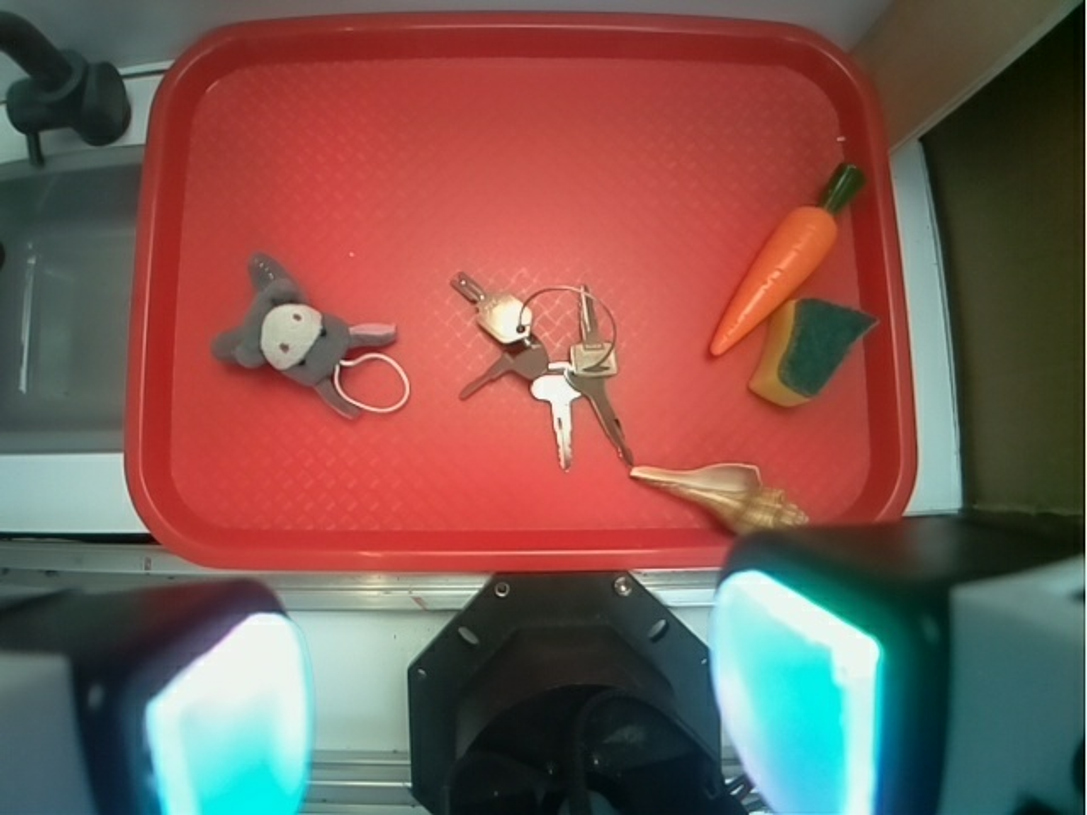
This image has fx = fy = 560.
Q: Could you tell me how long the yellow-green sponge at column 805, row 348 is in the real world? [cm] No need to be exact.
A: Around 6 cm long.
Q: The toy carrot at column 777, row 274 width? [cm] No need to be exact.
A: 3 cm wide.
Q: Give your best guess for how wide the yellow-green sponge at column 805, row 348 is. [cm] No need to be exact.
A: 4 cm or so.
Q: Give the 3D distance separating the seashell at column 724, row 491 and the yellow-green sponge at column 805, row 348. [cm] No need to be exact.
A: Close to 8 cm.
